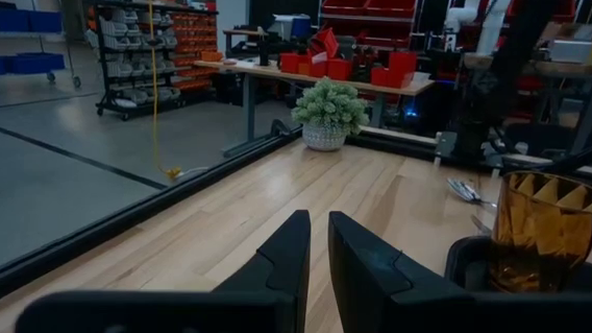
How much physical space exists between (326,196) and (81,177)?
2536 mm

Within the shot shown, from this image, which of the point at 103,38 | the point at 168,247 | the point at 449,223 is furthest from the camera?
the point at 103,38

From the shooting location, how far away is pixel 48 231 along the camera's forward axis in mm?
1841

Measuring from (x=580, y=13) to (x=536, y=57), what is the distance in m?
1.792

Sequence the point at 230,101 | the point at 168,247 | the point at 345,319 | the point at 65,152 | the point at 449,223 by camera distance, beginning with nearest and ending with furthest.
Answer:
the point at 345,319 → the point at 168,247 → the point at 449,223 → the point at 65,152 → the point at 230,101

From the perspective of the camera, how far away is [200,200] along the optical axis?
19.74 inches

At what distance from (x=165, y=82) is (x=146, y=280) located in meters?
4.425

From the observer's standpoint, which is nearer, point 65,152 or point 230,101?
point 65,152

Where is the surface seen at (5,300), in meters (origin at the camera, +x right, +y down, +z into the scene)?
(-0.270, 0.124, 0.307)

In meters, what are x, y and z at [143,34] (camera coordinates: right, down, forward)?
(-1.689, -1.452, 3.711)

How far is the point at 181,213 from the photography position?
467mm

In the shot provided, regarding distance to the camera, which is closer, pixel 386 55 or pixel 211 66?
pixel 386 55

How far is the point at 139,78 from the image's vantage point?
12.696ft

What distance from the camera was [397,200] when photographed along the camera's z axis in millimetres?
538

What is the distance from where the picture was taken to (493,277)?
0.346 meters

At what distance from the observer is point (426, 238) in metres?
0.442

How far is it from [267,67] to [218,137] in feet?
3.261

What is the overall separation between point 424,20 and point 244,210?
434.3cm

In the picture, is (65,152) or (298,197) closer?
(298,197)

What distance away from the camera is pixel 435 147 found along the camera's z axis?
2.467 ft

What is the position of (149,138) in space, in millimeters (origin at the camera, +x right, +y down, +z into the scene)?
(-1466, -281, 3358)

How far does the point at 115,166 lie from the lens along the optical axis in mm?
2668

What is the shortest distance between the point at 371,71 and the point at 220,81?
3080 millimetres
